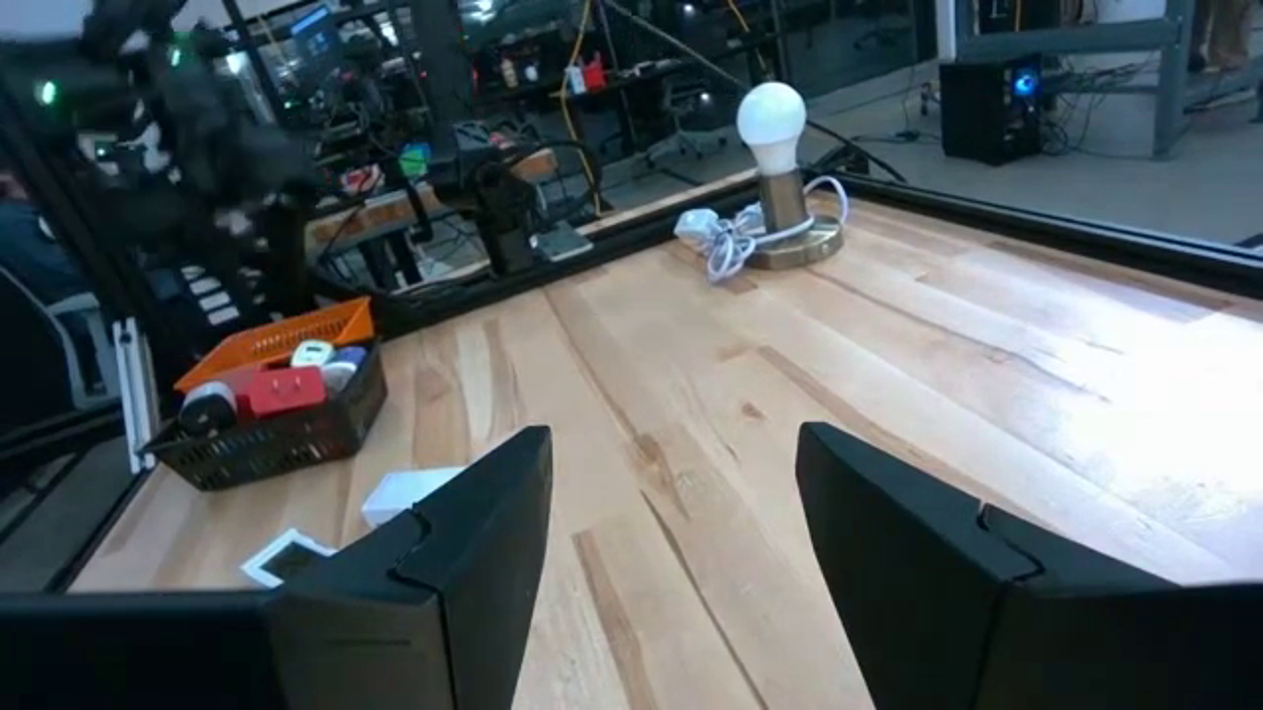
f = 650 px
Turned upside down by a half turn, would the image show the orange tray located at (x=340, y=324) in its left half? Return JSON.
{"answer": "no"}

If the robot turned its wrist camera as little as possible so that the orange tray located at (x=340, y=324) just slipped out of view, would it turn right or left? Return JSON.
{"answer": "right"}

